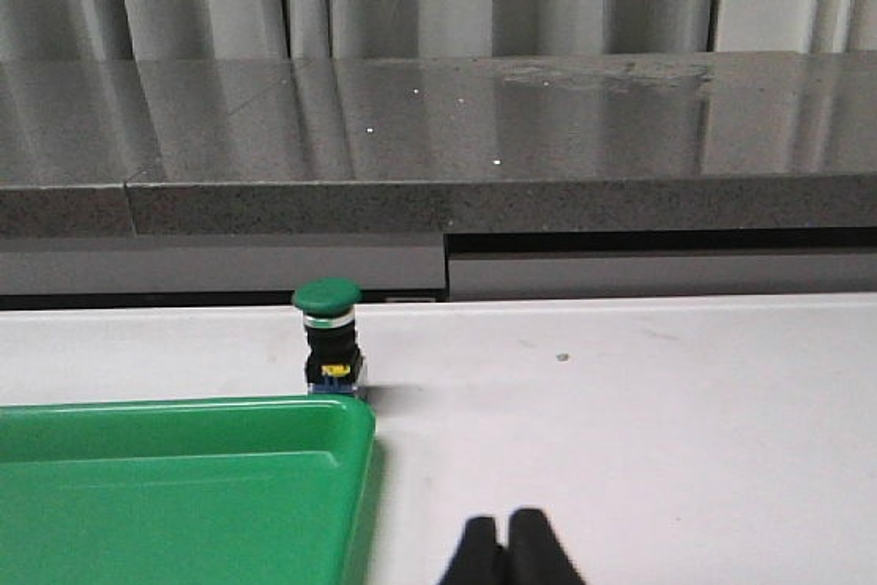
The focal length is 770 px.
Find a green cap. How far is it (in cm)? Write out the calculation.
Pixel: (324, 298)
Edge pixels: (294, 298), (360, 298)
Size in pixels = 360 - 294 = 66 px
Physical size ≈ 3.6 cm
Distance from the camera = focal length × physical size / size in pixels = 770 × 3.6 / 66 = 42.0 cm
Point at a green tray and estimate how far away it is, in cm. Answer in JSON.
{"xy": [177, 535], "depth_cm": 37.1}
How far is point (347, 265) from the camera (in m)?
0.59
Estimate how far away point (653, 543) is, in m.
0.36
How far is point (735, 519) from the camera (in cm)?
37.9
